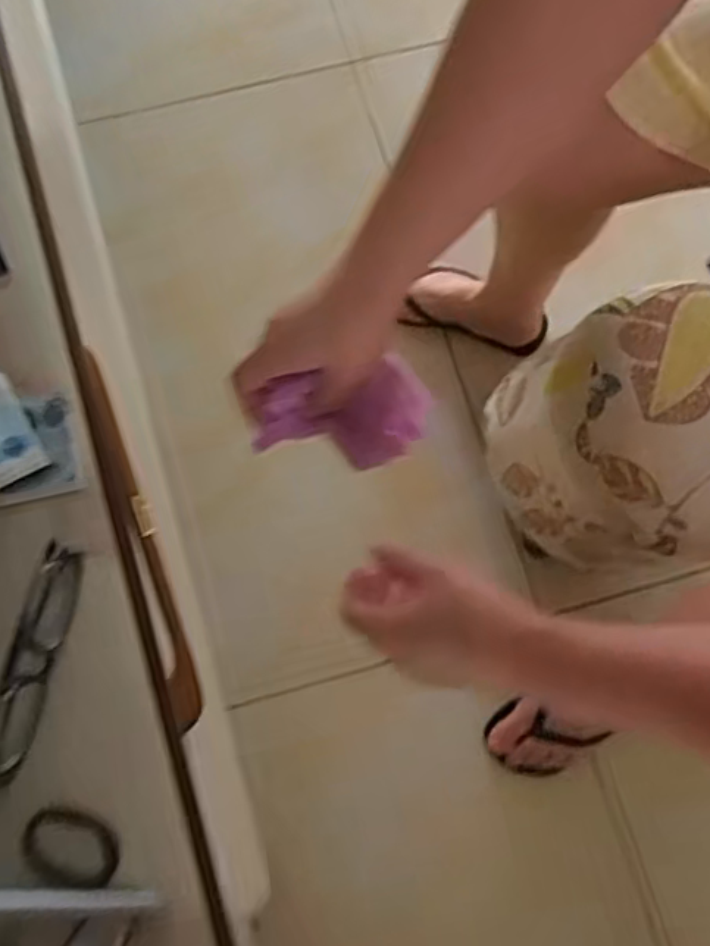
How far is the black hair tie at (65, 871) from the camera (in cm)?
48.7
